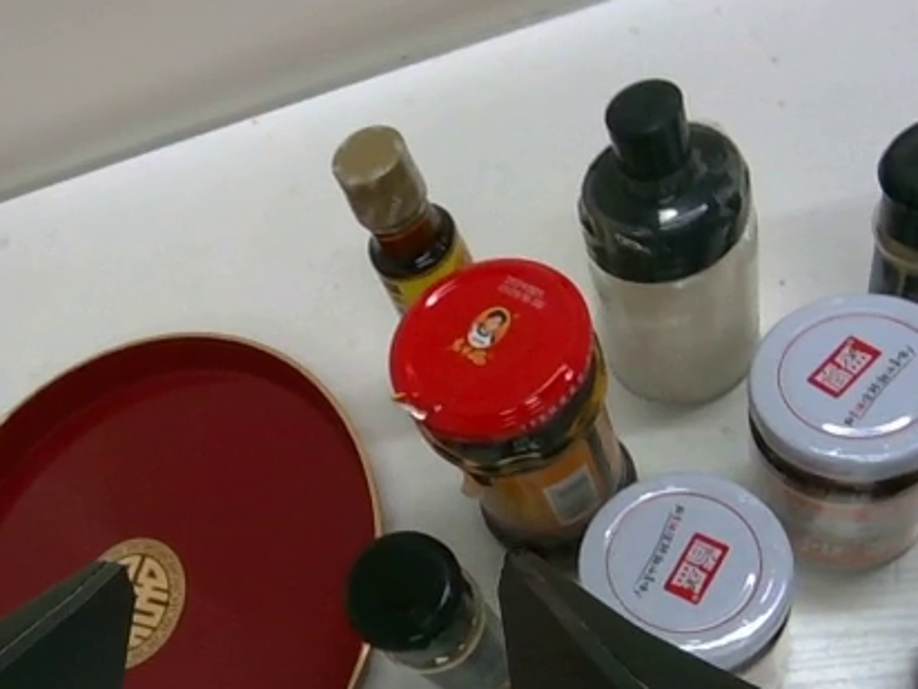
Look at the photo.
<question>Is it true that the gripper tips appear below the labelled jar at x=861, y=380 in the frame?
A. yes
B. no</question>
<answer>A. yes</answer>
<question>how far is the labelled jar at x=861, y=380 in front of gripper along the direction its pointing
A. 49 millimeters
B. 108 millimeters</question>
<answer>B. 108 millimeters</answer>
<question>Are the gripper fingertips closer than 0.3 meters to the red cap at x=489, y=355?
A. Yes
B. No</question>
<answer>A. Yes</answer>
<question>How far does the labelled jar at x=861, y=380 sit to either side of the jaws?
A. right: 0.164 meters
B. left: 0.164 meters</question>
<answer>A. right: 0.164 meters</answer>
